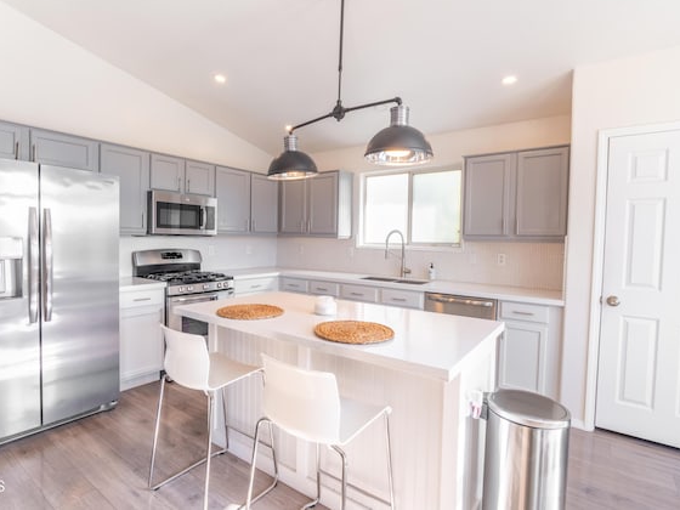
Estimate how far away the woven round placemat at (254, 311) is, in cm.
205.4
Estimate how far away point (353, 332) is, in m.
1.654
